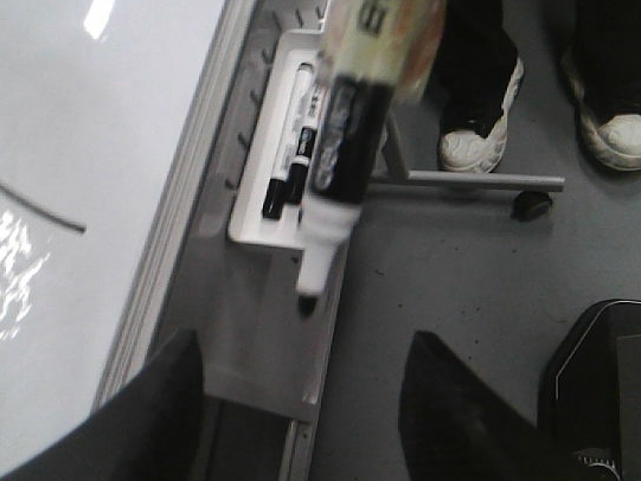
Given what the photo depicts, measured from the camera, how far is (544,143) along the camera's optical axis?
1162 mm

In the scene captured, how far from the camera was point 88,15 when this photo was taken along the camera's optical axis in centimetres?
29.6

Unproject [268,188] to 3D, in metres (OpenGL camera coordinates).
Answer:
(-0.042, 0.042, -0.470)

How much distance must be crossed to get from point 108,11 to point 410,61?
8.92 inches

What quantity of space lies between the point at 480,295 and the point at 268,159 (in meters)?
0.712

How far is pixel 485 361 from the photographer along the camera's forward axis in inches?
40.97

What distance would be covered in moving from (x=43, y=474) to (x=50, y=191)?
0.767 feet

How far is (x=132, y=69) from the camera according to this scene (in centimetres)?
30.6

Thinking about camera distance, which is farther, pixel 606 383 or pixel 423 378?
pixel 606 383

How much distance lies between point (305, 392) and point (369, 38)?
1.883 feet

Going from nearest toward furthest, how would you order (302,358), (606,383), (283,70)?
(283,70)
(302,358)
(606,383)

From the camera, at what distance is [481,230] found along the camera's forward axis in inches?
44.40

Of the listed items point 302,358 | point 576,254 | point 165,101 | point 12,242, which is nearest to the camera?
point 12,242

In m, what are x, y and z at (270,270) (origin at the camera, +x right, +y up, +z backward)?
(-0.046, -0.028, -0.540)

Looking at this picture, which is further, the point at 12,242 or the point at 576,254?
the point at 576,254

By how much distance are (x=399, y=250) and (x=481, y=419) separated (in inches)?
42.44

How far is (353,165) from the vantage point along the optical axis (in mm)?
137

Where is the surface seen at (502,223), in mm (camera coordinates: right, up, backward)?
(346, 33, -1123)

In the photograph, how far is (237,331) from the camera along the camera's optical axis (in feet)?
1.592

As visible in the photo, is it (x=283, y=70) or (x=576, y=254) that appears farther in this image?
(x=576, y=254)

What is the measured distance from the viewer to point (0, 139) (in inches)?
10.42

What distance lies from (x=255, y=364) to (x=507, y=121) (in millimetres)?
876

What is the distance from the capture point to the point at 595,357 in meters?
0.876
